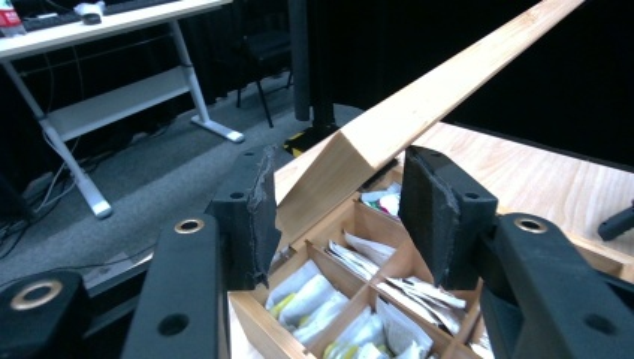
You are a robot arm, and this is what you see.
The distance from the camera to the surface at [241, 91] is 2.48 metres.
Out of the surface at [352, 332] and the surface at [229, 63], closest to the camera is the surface at [352, 332].
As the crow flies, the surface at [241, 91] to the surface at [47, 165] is 1.29 metres.
